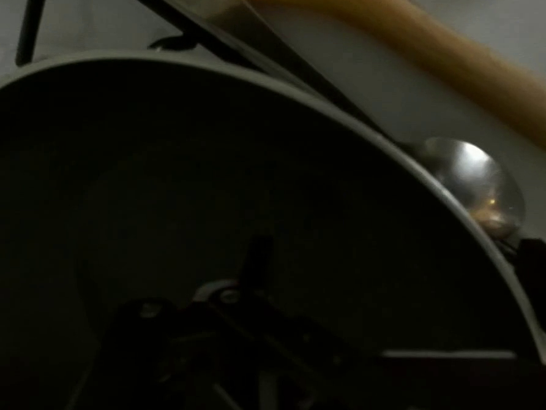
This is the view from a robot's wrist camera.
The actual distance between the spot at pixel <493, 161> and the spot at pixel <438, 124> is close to 3 centimetres.
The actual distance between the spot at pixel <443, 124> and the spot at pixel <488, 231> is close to 5 centimetres.
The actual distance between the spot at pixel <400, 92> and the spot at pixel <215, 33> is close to 8 centimetres.
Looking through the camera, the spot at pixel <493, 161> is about 18 centimetres away.
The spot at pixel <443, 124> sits 18 centimetres from the camera.
